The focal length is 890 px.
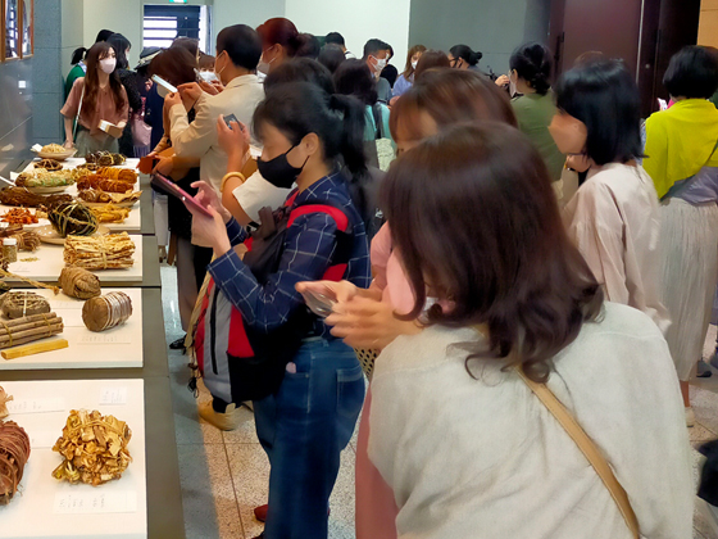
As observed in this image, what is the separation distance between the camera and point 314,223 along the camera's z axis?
193cm

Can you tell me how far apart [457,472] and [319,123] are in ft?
3.67

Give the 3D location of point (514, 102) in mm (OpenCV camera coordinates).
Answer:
(790, -852, 4573)

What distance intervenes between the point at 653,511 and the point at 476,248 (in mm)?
407

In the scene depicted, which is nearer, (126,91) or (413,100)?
(413,100)

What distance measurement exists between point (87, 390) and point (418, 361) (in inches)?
38.1

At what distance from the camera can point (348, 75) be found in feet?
13.7

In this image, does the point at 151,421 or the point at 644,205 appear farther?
the point at 644,205

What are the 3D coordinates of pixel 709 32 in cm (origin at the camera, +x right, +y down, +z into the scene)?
(274, -185, 711)

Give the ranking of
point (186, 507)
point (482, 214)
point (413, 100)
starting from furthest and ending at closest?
point (186, 507), point (413, 100), point (482, 214)

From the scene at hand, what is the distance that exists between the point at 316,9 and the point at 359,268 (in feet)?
49.4

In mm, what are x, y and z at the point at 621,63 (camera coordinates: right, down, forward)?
(731, -576, 2527)

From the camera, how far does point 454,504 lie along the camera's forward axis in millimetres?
1119

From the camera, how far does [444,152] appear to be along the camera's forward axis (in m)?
1.15

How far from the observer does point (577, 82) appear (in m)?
2.48

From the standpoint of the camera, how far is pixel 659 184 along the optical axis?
3.84 m

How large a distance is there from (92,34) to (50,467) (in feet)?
43.2

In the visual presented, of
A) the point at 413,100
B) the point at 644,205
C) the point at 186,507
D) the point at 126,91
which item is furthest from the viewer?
the point at 126,91

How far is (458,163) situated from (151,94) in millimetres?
4926

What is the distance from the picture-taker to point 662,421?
45.6 inches

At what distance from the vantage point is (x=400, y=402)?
44.0 inches

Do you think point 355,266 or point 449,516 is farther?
point 355,266

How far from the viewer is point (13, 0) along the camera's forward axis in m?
5.15
